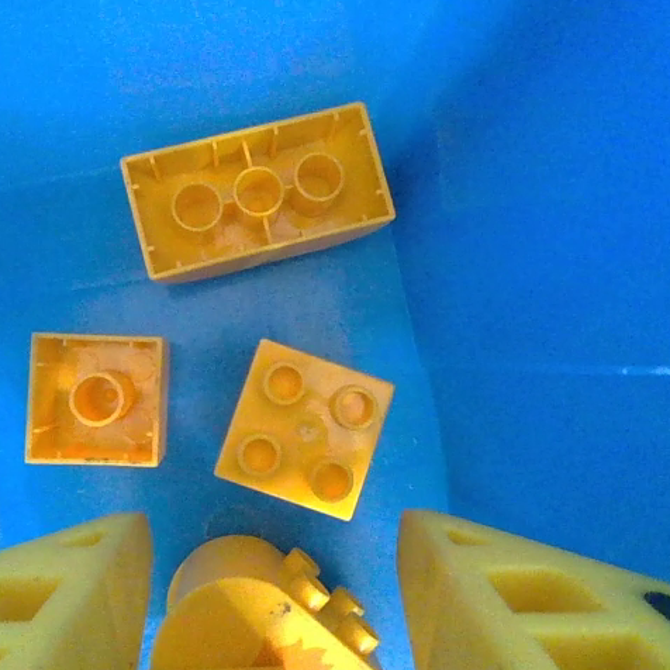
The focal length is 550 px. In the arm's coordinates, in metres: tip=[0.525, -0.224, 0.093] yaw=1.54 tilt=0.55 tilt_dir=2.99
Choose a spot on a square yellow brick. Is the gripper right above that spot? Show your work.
Square yellow brick: pixel (308, 417)
Spot straight below the gripper: (263, 508)
Gap right in the picture ~ 0.010 m
Gap up in the picture ~ 0.019 m
Picture right, in the arm's axes = (cos(yaw), sin(yaw)) = (cos(1.54), sin(1.54)) = (0.031, 1.000)
Picture up, in the arm's axes = (-sin(yaw), cos(yaw)) = (-1.000, 0.031)
Move = gap right * picture right + gap up * picture up = 0.010 * (0.031, 1.000) + 0.019 * (-1.000, 0.031) = (-0.019, 0.011) m
Target = tip + move = (0.525, -0.224) + (-0.019, 0.011) = (0.506, -0.213) m
Distance to move = sqrt((-0.019)**2 + 0.011**2) = 0.022 m
Lined up (within 0.02 m)? 0.022 >= 0.02, so no
